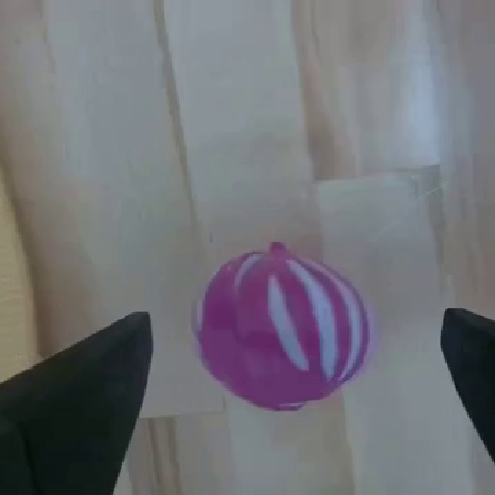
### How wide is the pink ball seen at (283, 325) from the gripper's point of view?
4.7 centimetres

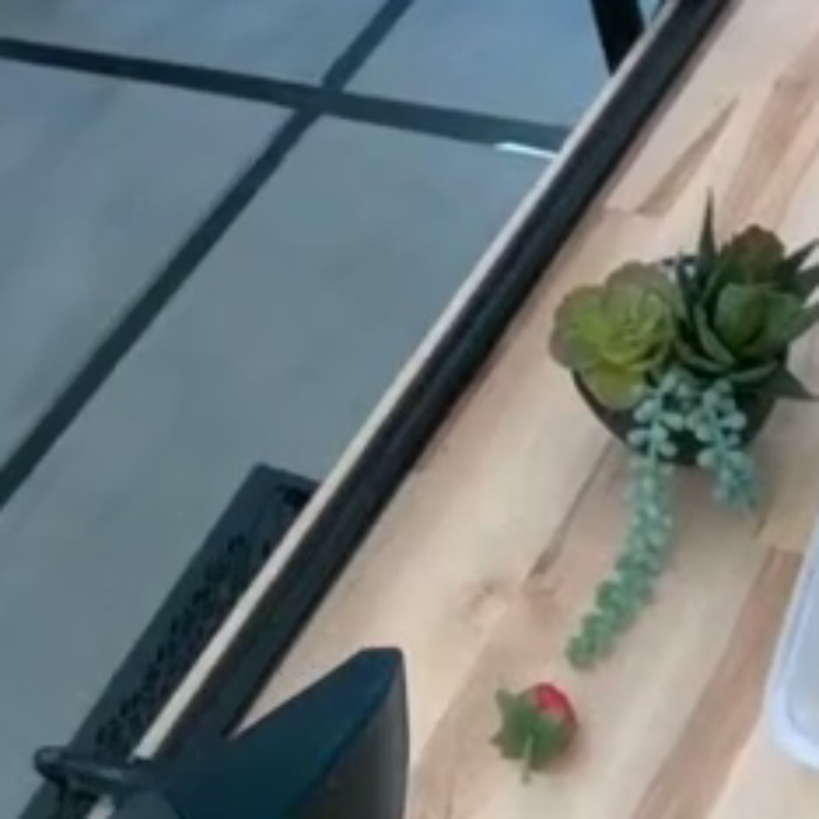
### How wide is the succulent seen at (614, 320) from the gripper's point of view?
6.0 centimetres

